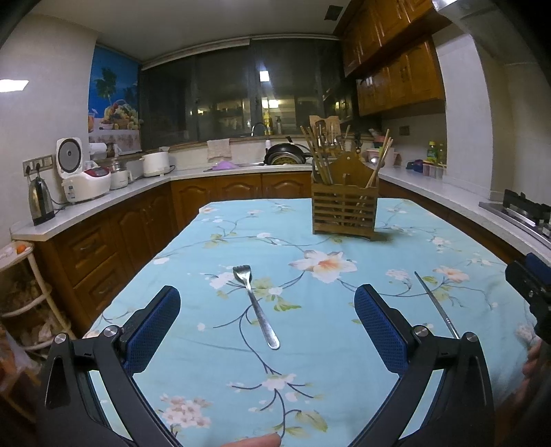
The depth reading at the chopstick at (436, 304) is 8.3 in.
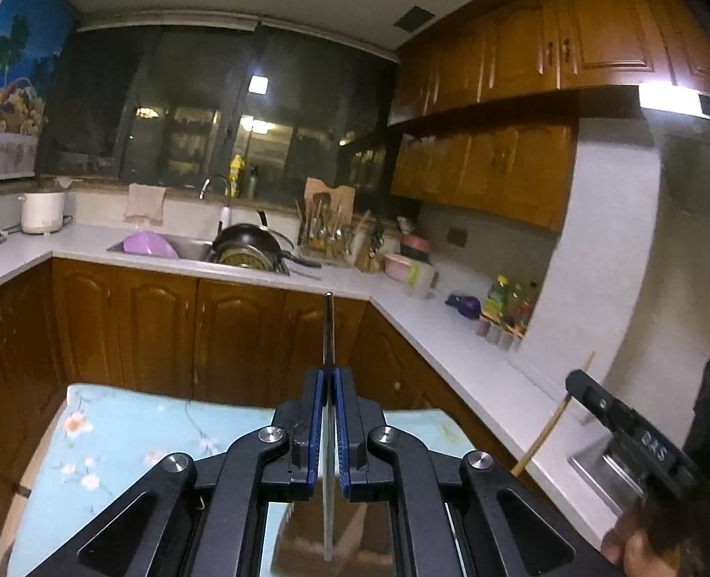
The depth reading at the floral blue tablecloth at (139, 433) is 14.4 in.
